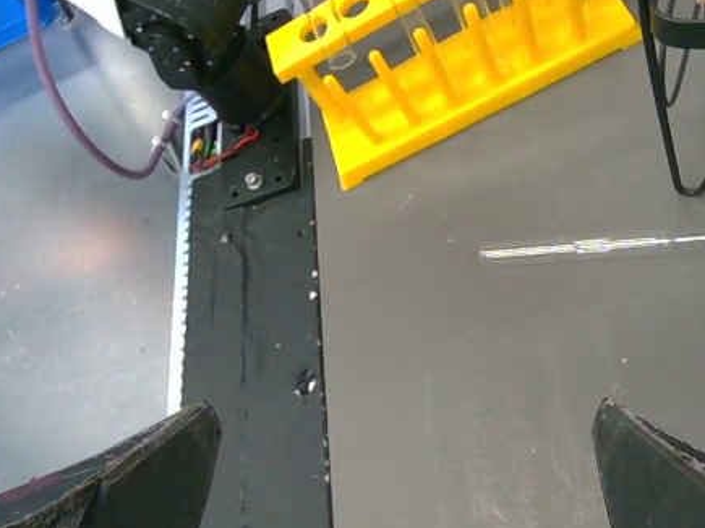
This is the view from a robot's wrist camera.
Which way to the yellow tube rack at pixel (563, 26) from the tool tip, left or right? Reply in plain English.
Aligning the TCP with the yellow tube rack at pixel (563, 26) requires a shift to the right.
how far forward along the gripper's axis is the yellow tube rack at pixel (563, 26) relative to the finger tips
Use cm. Reply in plain English.
The remaining forward travel before the fingers are even with the yellow tube rack at pixel (563, 26) is 36.5cm.
